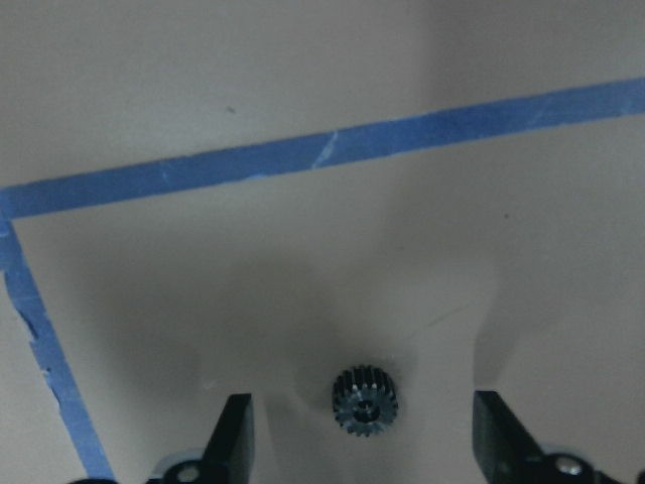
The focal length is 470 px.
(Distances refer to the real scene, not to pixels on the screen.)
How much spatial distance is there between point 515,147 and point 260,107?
0.075 metres

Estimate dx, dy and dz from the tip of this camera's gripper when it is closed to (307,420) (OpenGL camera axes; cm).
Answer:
(-1.9, -0.7, -0.9)

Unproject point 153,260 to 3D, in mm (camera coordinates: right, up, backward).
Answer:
(-54, -5, -147)

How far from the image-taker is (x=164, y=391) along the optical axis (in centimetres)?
16.3

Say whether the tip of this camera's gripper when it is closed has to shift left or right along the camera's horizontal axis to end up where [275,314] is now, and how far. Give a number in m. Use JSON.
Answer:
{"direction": "left", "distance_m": 0.029}

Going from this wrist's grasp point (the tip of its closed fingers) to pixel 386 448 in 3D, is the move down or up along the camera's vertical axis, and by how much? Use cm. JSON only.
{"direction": "down", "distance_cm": 1.9}

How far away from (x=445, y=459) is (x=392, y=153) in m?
0.118

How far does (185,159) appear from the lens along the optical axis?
13.6cm

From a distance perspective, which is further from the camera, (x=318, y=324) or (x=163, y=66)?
(x=318, y=324)

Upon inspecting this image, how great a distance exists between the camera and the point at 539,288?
15.2 cm

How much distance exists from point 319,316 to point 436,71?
0.083m

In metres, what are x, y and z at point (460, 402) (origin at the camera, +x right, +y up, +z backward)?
(0.048, -0.057, -0.167)

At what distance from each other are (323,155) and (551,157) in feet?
0.221

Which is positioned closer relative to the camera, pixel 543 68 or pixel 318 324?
pixel 543 68

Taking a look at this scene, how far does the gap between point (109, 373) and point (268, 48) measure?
119 millimetres

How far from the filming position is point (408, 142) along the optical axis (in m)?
0.136

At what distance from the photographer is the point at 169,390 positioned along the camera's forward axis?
0.536 ft

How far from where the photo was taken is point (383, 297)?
0.501ft

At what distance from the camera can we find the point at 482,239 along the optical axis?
146mm

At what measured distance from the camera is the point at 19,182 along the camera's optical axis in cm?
13.7

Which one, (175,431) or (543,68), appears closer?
(543,68)

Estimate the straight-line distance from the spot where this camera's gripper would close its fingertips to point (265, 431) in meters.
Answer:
0.037

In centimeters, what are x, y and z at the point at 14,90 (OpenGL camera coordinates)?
(-8.6, 4.3, -12.9)

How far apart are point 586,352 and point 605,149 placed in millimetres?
70

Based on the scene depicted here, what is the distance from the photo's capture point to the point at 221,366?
160mm
